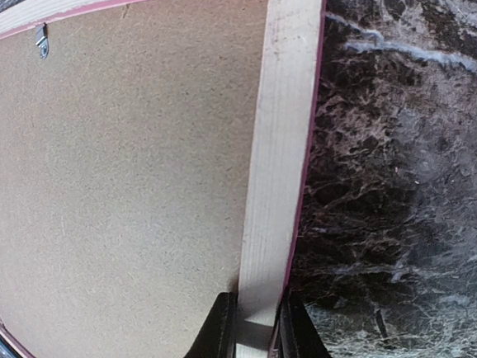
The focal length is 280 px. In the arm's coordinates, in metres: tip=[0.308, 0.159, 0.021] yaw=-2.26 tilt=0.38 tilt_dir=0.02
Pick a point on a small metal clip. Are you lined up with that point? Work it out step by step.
Small metal clip: pixel (43, 44)
Where the gripper would land: (261, 294)
Offset right in the image ≈ -0.112 m
Offset up in the image ≈ 0.109 m
Image right, in the arm's axes = (cos(yaw), sin(yaw)) = (cos(-2.26), sin(-2.26)) = (-0.636, -0.772)
Image up, in the arm's axes = (-sin(yaw), cos(yaw)) = (0.772, -0.636)
Move = offset right · image right + offset up · image up = -0.112 · (-0.636, -0.772) + 0.109 · (0.772, -0.636) = (0.155, 0.017) m
New position = tip + move = (0.308, 0.159) + (0.155, 0.017) = (0.463, 0.176) m
Length of the move = √(0.155² + 0.017²) = 0.156 m
Lined up (within 0.02 m)? 0.156 ≥ 0.02, so no
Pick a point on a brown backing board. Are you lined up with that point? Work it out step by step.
Brown backing board: pixel (127, 129)
Where the gripper would land: (261, 294)
Offset right in the image ≈ -0.052 m
Offset up in the image ≈ 0.063 m
Image right, in the arm's axes = (cos(yaw), sin(yaw)) = (cos(-2.26), sin(-2.26)) = (-0.636, -0.772)
Image up, in the arm's axes = (-sin(yaw), cos(yaw)) = (0.772, -0.636)
Move = offset right · image right + offset up · image up = -0.052 · (-0.636, -0.772) + 0.063 · (0.772, -0.636) = (0.082, 0.000) m
New position = tip + move = (0.308, 0.159) + (0.082, 0.000) = (0.390, 0.159) m
Length of the move = √(0.082² + 0.000²) = 0.082 m
Lined up (within 0.02 m)? 0.082 ≥ 0.02, so no
